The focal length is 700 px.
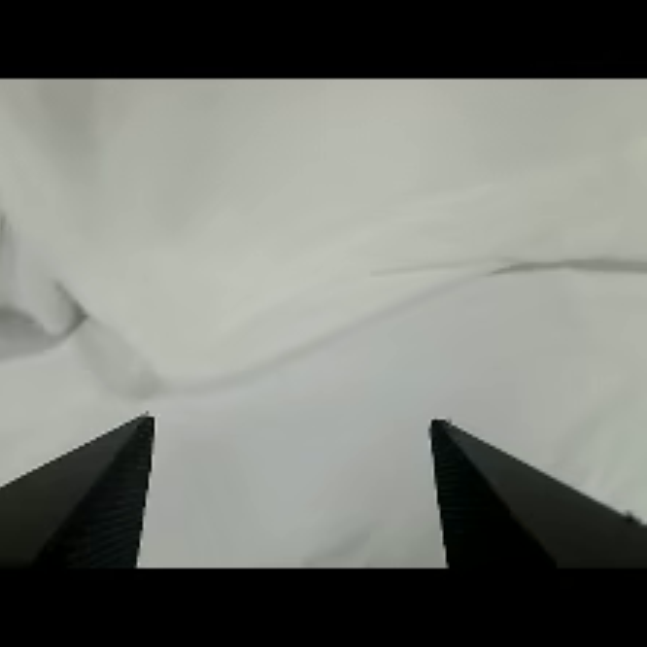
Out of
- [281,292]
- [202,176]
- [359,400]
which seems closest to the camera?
[202,176]

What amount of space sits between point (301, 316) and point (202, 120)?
0.08 meters

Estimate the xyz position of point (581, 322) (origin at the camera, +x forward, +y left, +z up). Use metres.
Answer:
(0.332, -0.121, 0.001)

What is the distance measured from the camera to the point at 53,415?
22.5 centimetres

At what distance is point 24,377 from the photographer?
8.38 inches

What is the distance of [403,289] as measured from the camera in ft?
0.88

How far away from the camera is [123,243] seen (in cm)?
20.6

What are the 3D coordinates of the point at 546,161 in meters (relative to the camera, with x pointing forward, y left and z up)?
(0.267, -0.084, 0.061)

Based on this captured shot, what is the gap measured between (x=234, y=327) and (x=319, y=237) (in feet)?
0.14

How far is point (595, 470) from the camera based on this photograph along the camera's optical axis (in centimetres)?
41.3

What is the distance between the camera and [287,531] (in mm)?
312

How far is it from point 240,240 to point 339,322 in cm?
5.6

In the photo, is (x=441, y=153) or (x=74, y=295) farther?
(x=441, y=153)

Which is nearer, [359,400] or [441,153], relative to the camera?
[441,153]

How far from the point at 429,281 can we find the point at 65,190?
0.461ft

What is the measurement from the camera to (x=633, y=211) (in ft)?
1.01

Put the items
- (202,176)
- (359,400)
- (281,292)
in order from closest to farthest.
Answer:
(202,176), (281,292), (359,400)

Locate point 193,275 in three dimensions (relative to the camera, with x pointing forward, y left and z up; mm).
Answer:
(223, 41, 15)

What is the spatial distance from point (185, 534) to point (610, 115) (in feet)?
0.77

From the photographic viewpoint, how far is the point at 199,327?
9.21 inches

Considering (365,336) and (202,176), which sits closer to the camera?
(202,176)

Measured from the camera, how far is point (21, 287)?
0.20 metres

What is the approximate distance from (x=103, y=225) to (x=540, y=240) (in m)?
0.18
